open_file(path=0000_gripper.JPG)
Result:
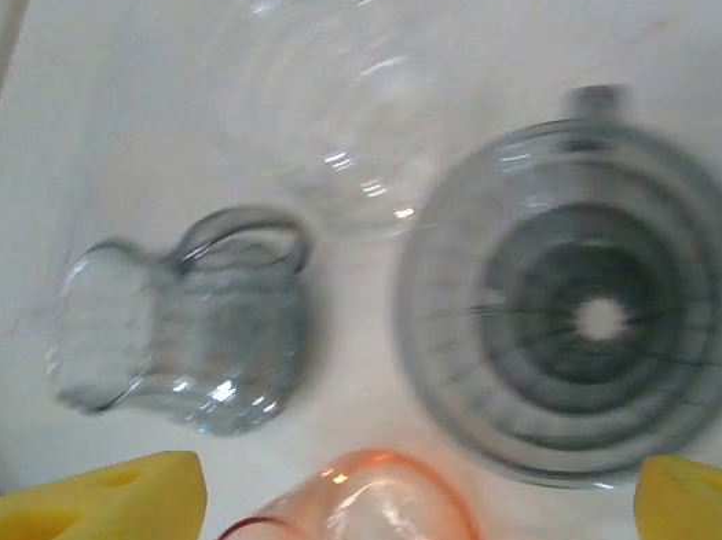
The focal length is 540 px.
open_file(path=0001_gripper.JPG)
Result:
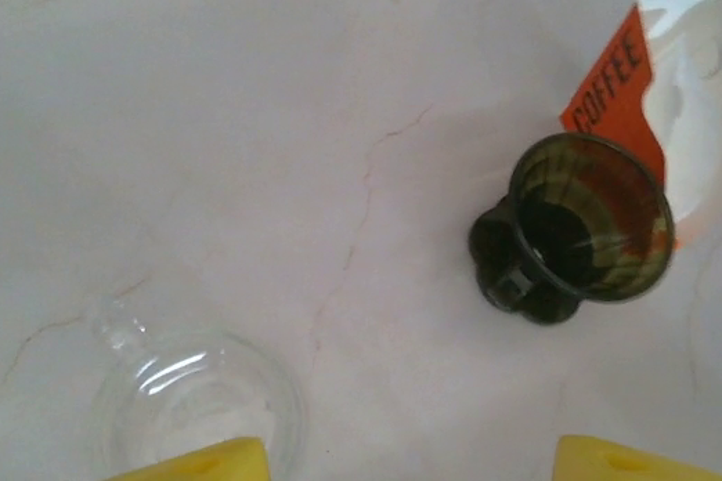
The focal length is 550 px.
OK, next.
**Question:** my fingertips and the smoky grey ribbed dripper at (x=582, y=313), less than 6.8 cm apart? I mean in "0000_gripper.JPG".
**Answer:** nope

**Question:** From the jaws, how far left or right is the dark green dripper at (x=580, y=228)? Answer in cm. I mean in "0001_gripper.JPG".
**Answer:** 11.6 cm to the right

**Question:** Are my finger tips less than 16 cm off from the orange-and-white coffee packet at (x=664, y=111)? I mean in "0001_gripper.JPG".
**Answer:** nope

